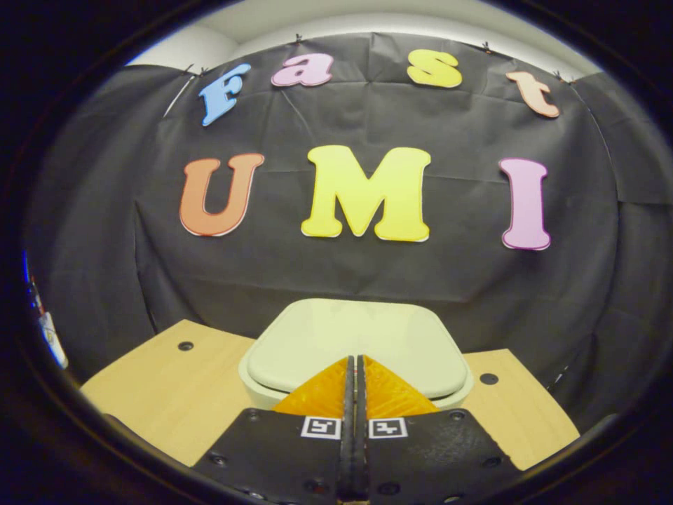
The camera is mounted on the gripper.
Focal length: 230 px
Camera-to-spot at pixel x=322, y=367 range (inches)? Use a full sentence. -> The distance from the camera to the spot at pixel x=322, y=367 comes out to 6.2 inches.
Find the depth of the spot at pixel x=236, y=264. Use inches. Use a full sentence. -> Looking through the camera, the spot at pixel x=236, y=264 is about 24.8 inches away.
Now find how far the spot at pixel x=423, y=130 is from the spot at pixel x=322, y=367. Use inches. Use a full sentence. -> The distance separating the spot at pixel x=322, y=367 and the spot at pixel x=423, y=130 is roughly 26.3 inches.
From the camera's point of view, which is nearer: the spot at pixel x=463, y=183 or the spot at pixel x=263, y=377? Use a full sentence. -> Of the spot at pixel x=463, y=183 and the spot at pixel x=263, y=377, the camera is closer to the spot at pixel x=263, y=377.
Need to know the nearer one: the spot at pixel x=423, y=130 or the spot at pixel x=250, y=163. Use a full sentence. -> Between the spot at pixel x=423, y=130 and the spot at pixel x=250, y=163, the one closer to the camera is the spot at pixel x=423, y=130.
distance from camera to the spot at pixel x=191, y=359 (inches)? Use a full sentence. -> In camera coordinates, the spot at pixel x=191, y=359 has a depth of 18.5 inches.
